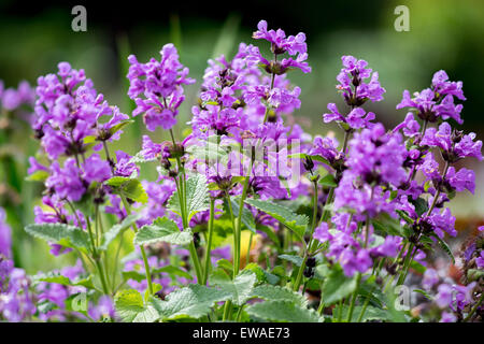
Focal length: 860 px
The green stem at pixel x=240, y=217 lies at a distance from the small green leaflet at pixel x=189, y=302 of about 0.065 m.
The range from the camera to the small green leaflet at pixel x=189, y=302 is 0.494 m.
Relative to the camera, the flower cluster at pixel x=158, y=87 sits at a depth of 0.483 m.
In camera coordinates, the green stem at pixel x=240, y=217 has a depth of 0.529 m.
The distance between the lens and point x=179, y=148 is 0.507 m.
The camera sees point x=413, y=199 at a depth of 0.533 m.
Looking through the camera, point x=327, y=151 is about 0.516 m away.
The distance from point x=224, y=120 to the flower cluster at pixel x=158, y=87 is 0.060 m.
